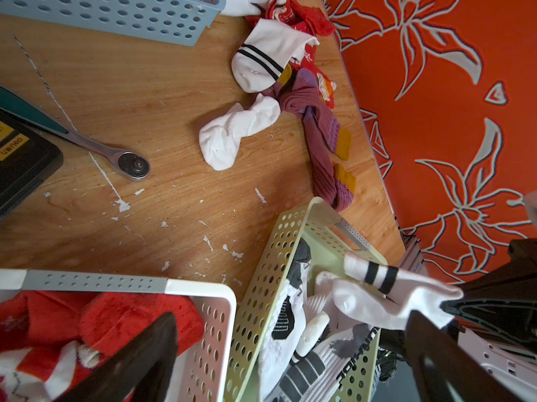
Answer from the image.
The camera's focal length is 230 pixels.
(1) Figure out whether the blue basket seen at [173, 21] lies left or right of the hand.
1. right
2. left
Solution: 2.
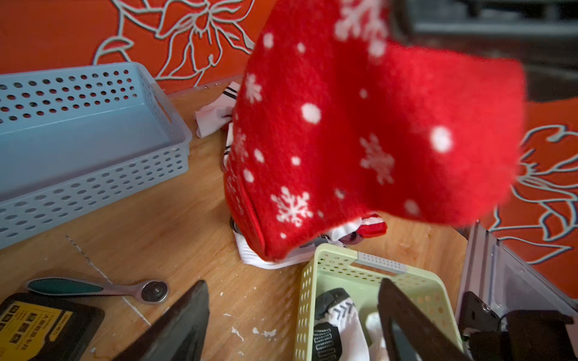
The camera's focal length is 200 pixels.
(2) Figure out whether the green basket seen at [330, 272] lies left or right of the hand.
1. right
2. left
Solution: 1.
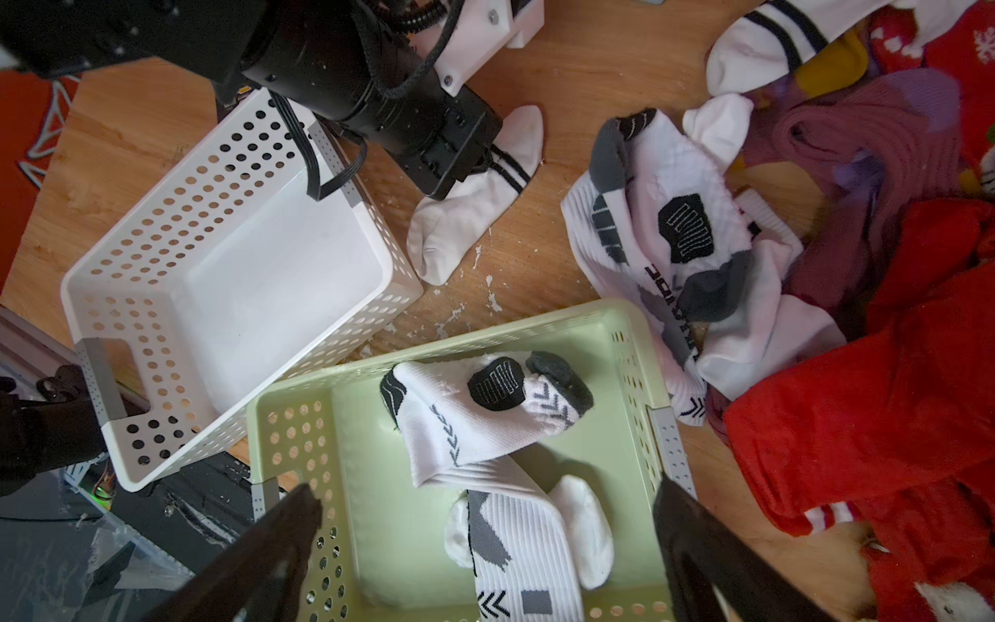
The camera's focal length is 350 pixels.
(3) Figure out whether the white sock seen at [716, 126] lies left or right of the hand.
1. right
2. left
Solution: 1.
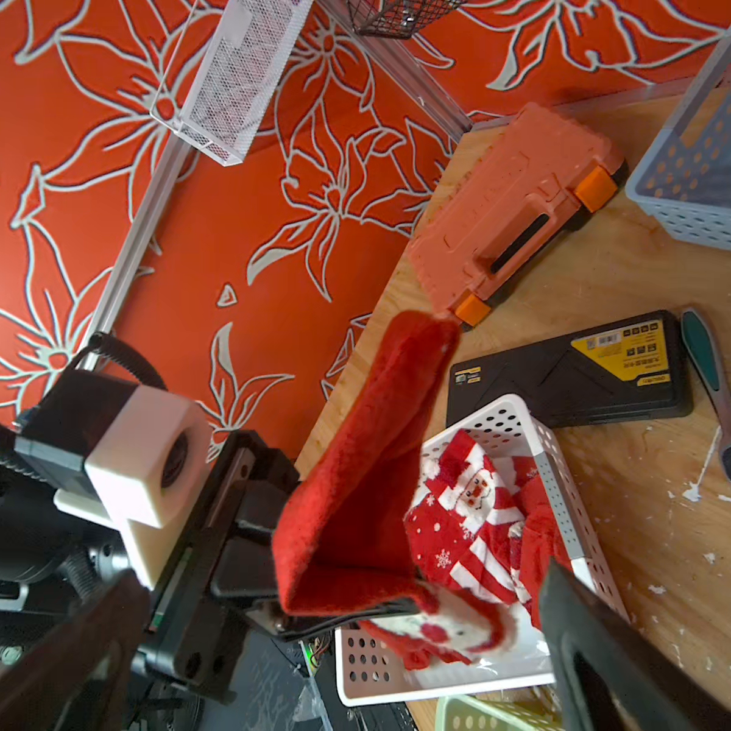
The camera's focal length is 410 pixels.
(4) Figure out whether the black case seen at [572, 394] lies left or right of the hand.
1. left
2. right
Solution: 2.
